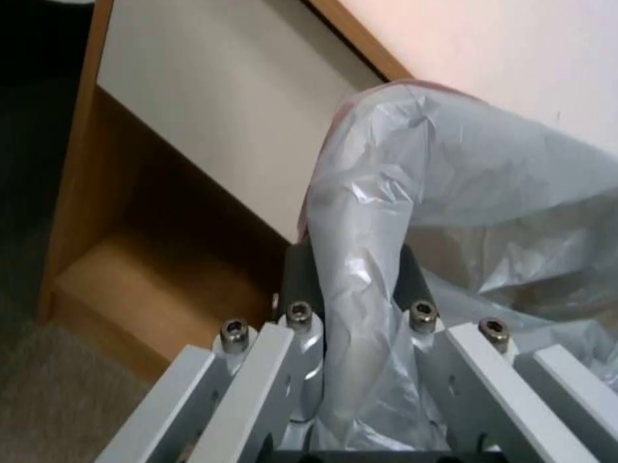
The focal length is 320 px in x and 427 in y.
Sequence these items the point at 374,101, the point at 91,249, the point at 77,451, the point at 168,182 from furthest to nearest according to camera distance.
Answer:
1. the point at 168,182
2. the point at 91,249
3. the point at 77,451
4. the point at 374,101

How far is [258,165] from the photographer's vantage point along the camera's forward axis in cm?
29.8

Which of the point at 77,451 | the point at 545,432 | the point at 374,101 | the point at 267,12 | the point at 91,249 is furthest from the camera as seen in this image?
the point at 91,249

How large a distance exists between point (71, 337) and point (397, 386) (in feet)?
1.554

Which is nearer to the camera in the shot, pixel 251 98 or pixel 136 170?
pixel 251 98

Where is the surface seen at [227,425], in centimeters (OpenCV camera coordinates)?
(-1.6, 2.9, 6.5)

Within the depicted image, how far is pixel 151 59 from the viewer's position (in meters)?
0.275

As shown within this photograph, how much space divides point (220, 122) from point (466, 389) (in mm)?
259

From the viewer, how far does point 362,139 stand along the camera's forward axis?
0.113 meters

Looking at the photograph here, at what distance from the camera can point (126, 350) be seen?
420 mm

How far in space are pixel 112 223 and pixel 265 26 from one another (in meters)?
0.345

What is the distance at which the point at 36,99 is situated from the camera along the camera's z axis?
1.363 feet

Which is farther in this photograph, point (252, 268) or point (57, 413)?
point (252, 268)

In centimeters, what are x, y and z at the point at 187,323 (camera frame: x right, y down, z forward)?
(-17.2, 9.8, 46.3)

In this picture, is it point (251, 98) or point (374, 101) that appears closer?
point (374, 101)

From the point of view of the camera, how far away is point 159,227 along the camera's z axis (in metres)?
0.533

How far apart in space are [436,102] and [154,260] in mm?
468

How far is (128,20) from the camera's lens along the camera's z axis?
0.265m

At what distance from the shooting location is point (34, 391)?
371 mm

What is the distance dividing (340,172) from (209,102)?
0.207m

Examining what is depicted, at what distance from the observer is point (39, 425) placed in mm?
357

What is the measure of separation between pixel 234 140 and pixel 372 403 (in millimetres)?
239

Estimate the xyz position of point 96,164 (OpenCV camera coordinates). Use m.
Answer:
(-0.227, -0.054, 0.349)
